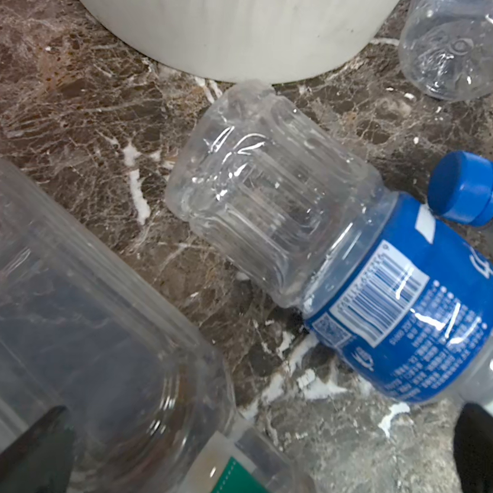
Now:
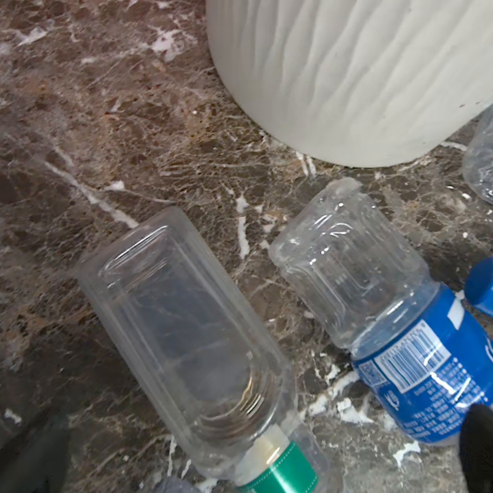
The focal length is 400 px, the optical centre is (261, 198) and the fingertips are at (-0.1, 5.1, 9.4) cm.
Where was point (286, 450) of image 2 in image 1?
[225, 471]
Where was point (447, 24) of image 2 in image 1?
out of view
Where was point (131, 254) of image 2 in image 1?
out of view
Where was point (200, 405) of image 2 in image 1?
[98, 442]
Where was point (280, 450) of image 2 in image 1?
[219, 472]
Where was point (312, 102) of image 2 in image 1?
out of view
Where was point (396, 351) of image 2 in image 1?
[356, 291]
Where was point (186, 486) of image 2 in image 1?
out of view
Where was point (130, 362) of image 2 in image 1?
out of view
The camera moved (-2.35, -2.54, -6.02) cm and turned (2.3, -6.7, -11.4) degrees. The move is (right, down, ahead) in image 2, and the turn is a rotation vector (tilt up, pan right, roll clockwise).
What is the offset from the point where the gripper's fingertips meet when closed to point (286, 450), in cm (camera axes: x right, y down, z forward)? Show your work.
In image 1: (225, 471)
Lens distortion: small
With the camera's turn undone = (225, 471) rotated by (-2.3, 6.7, 11.4) degrees = (216, 484)
Shift in x = 216 - 286 = -70 px
Pixels from centre = 216 - 261 = -45 px
Depth = (focal length · move right - pixels from centre · move ahead) / shift = (400 · (-2.35) - (-45) · (-6.02)) / (-70) = (-940 - 270.9) / (-70) = -1210.9 / (-70) = 17.3 cm
Right of the camera ≈ 1.1 cm
Down from the camera ≈ 10.2 cm
From the fingertips = (right, down, depth) - fingertips = (1.1, 10.2, 17.3) - (-0.1, 5.1, 9.4) = (1.2, 5.1, 7.9) cm
Would closing now pinch that exact spot? no
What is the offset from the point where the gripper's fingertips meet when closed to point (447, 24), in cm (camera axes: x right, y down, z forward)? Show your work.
In image 1: out of view, so can't triangulate
Estimated depth ≈ 15.9 cm
Right of the camera ≈ 7.4 cm
Down from the camera ≈ -6.5 cm
From the fingertips = (right, down, depth) - fingertips = (7.4, -6.5, 15.9) - (-0.1, 5.1, 9.4) = (7.5, -11.6, 6.5) cm
Would closing now pinch that exact spot? no
